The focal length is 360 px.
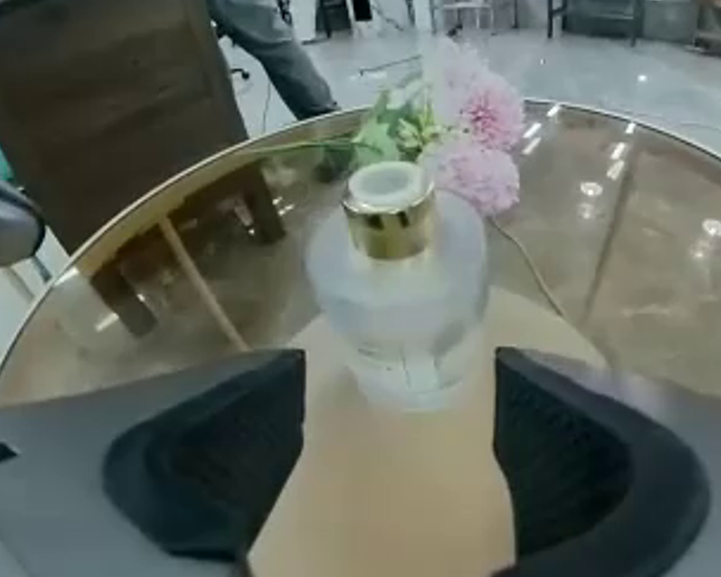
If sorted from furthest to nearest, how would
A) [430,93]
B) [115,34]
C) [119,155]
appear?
[119,155] > [115,34] > [430,93]

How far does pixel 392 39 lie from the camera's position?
7.952ft

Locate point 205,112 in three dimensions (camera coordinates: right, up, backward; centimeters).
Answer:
(-34.1, 34.7, -66.2)

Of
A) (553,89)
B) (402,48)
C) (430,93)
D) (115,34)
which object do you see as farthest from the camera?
(402,48)

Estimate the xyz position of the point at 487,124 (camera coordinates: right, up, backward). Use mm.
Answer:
(81, 101, -199)

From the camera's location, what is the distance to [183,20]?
1.715 feet

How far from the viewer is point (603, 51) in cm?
147.3

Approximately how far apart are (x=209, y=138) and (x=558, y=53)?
199.4 centimetres

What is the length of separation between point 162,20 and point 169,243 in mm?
492

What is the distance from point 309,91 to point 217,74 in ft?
1.33

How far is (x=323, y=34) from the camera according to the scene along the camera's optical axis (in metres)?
3.06

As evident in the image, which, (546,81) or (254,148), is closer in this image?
(254,148)

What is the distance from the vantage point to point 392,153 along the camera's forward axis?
23.2 centimetres

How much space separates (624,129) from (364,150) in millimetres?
255

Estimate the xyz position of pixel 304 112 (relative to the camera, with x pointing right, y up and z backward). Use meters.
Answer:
(-0.192, 0.546, -1.033)

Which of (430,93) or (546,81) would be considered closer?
(430,93)

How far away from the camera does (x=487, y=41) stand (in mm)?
1919

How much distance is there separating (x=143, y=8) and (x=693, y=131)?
1.62m

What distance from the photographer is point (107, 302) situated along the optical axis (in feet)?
1.09

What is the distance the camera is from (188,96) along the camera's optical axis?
0.62 m

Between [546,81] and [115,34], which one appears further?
[546,81]

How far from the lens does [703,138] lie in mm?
797

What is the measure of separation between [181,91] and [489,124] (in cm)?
66.9
